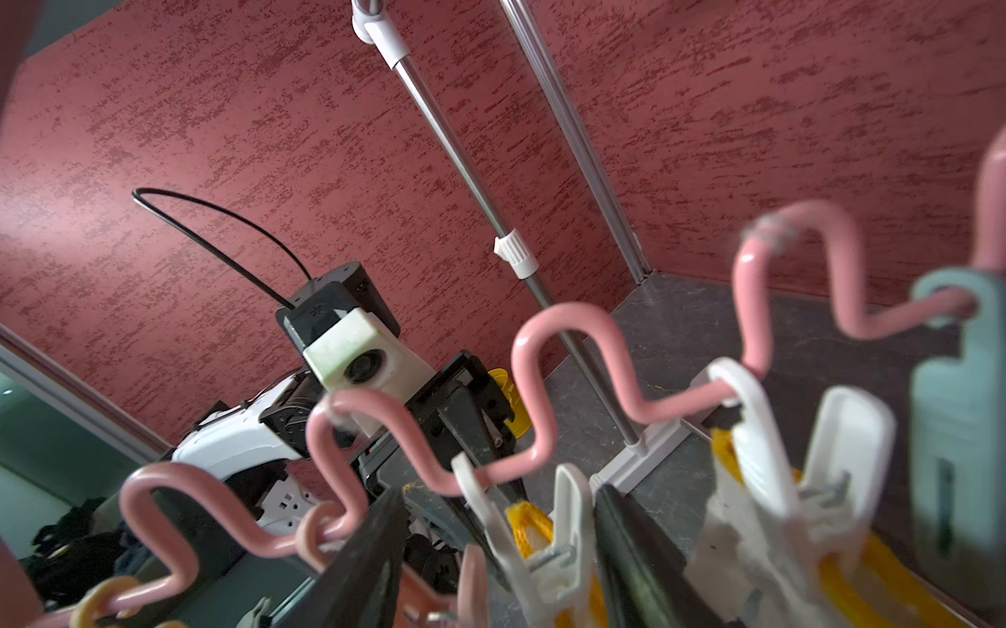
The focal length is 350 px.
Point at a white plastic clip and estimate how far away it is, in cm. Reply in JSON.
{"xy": [511, 249], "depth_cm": 39.3}
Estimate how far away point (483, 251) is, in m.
0.808
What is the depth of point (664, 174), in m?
0.712
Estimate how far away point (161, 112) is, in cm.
56.3
